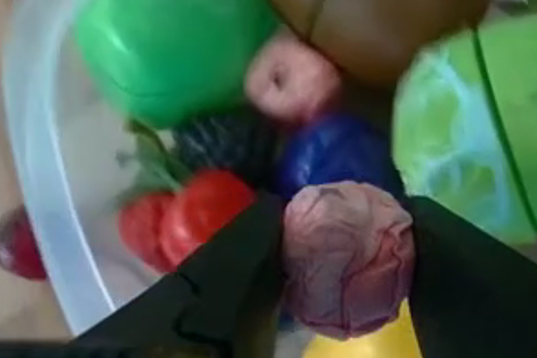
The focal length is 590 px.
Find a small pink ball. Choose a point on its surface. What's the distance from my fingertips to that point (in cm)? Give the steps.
Where the fingertips would meet: pixel (353, 227), depth: about 11.0 cm
Small pink ball: pixel (349, 245), depth: about 9.0 cm
Ahead = object depth - fingertip depth = 9.0 - 11.0 = -2.0 cm
Right of the fingertips: about -0.2 cm
Down from the fingertips: about -0.1 cm
Straight-line distance = sqrt(ahead^2 + right^2 + down^2) = sqrt((-2.0)^2 + (-0.2)^2 + (-0.1)^2) = 2.0 cm
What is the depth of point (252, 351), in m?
0.07
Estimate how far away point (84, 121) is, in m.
0.20
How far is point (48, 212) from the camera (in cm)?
19.2
